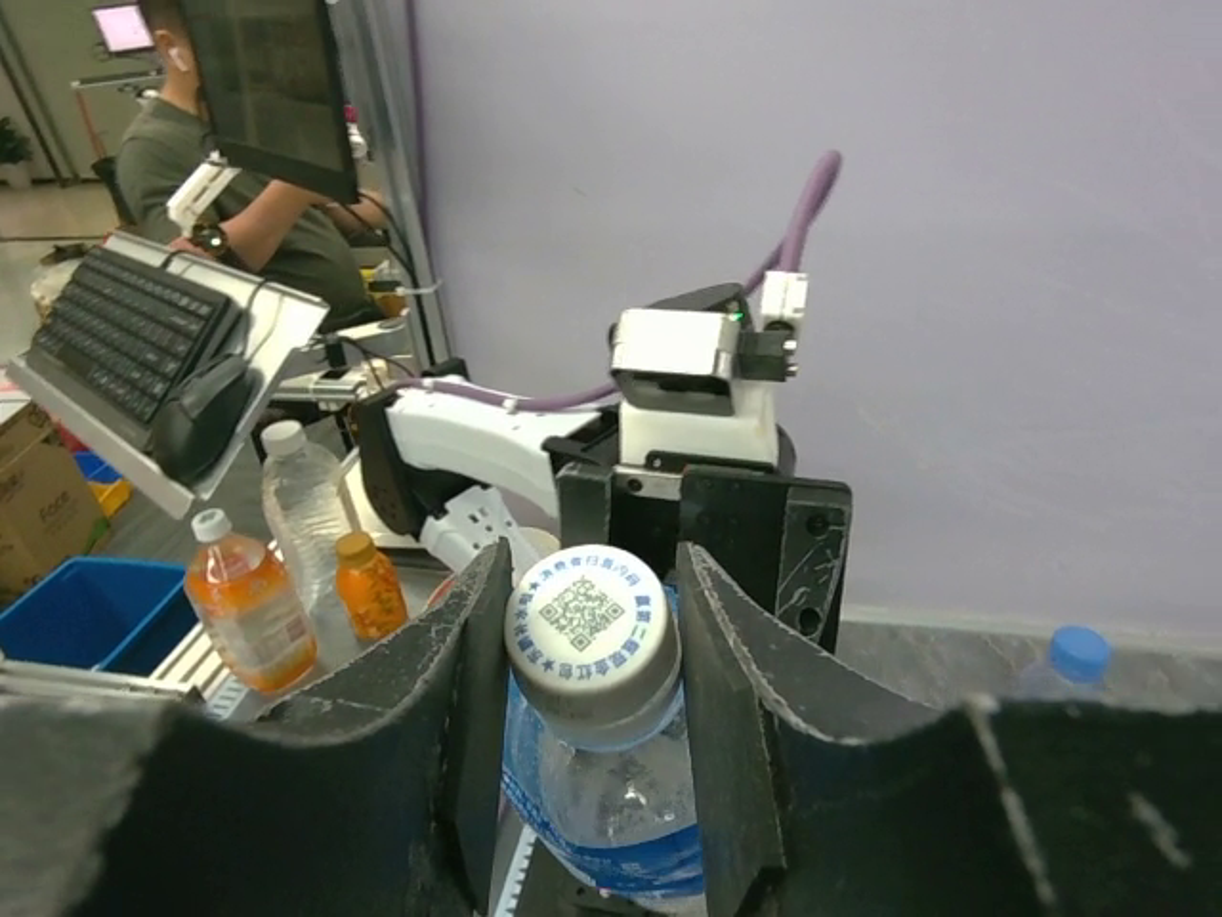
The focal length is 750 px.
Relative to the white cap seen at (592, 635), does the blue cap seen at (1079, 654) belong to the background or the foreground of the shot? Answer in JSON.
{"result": "the background"}
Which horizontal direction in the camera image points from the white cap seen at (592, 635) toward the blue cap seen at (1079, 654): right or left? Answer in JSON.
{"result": "right"}
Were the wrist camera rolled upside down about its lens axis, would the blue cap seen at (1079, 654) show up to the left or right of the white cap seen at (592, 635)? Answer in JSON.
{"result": "left"}
